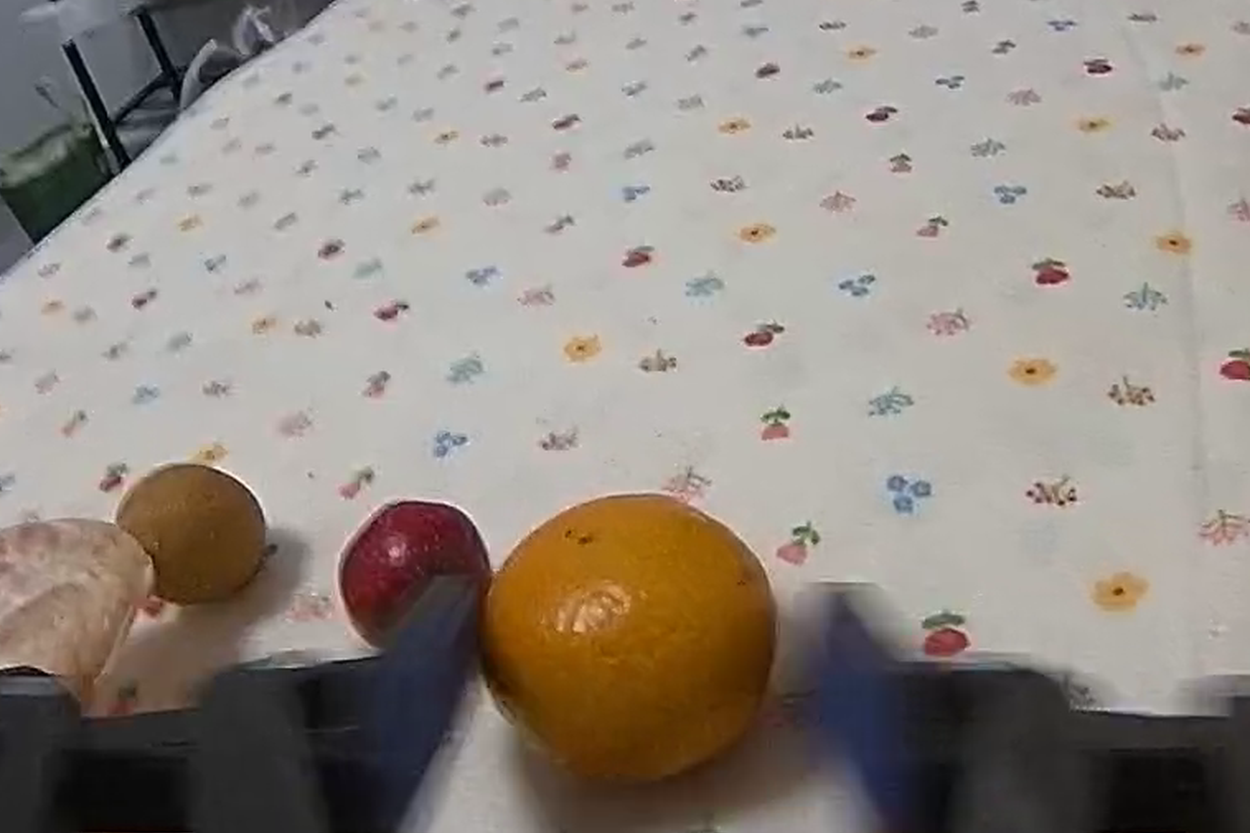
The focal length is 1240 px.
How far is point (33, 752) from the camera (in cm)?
7.6
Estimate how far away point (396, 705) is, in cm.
9.9
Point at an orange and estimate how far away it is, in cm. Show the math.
Position in the image: (630, 619)
Opposite edges: (629, 495), (629, 781)
Span in pixels = 781 − 495 = 286 px
Real span ≈ 3.6 cm
Distance from the camera = focal length × real span ÷ span in pixels = 1240 × 3.6 ÷ 286 = 15.6 cm
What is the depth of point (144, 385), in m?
0.281
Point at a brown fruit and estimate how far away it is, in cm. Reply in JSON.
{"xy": [200, 530], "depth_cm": 20.3}
